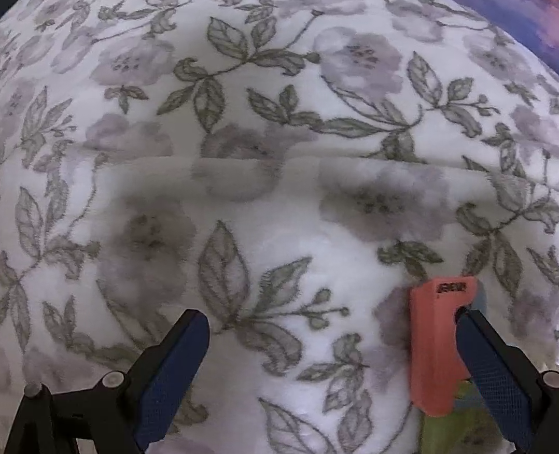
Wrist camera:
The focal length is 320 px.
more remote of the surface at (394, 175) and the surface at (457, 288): The surface at (394, 175).
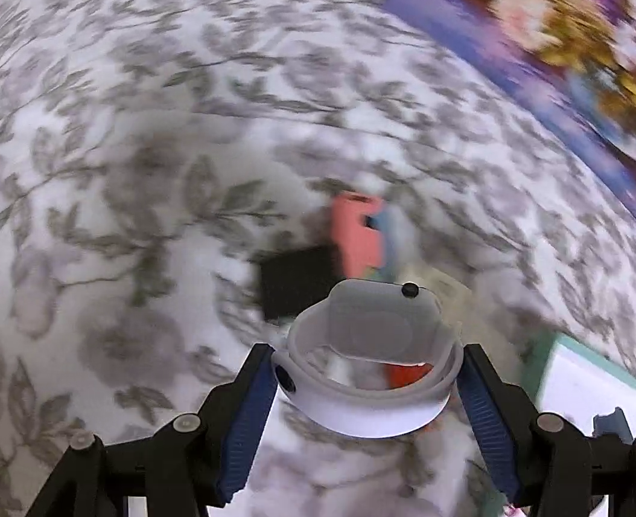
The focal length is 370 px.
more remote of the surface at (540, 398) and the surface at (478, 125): The surface at (478, 125).
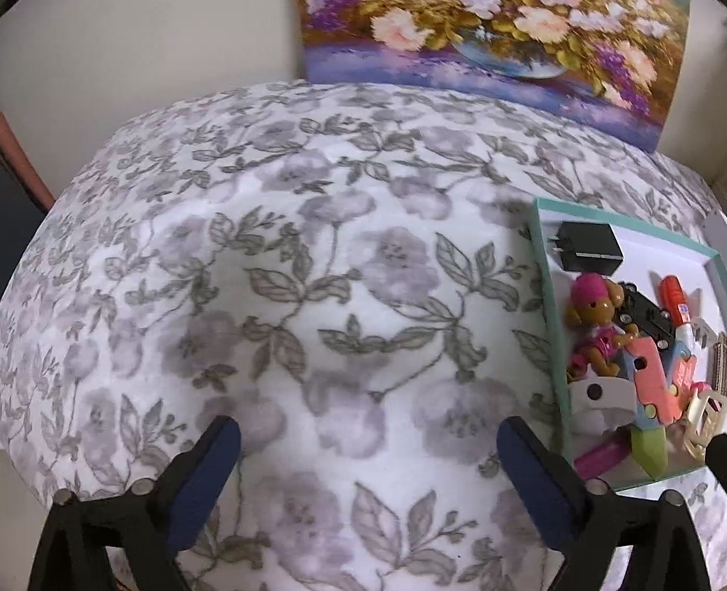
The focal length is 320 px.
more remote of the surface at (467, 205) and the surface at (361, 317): The surface at (467, 205).
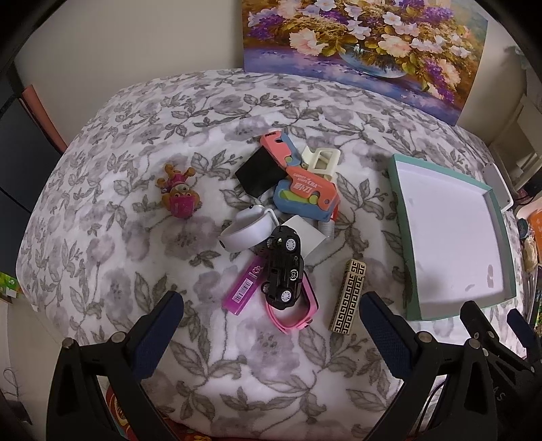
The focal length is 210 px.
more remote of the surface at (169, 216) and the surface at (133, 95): The surface at (133, 95).
